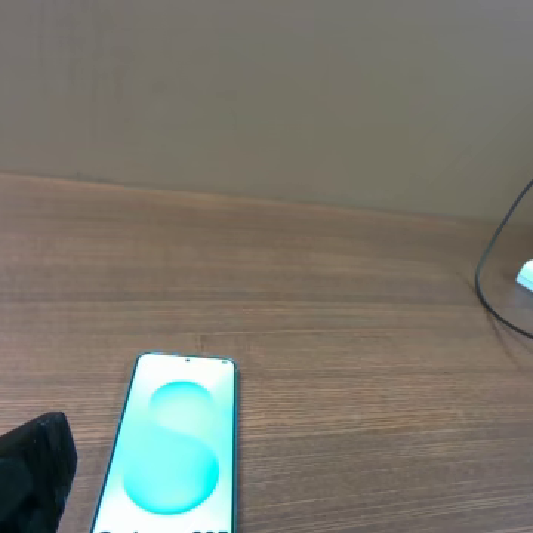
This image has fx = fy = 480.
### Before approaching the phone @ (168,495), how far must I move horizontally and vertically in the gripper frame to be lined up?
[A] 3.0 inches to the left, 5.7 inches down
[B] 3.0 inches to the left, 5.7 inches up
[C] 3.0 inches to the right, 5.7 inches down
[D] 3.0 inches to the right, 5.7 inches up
A

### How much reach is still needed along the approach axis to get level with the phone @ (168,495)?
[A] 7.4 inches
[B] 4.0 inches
B

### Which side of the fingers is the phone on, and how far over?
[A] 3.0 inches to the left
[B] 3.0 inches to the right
A

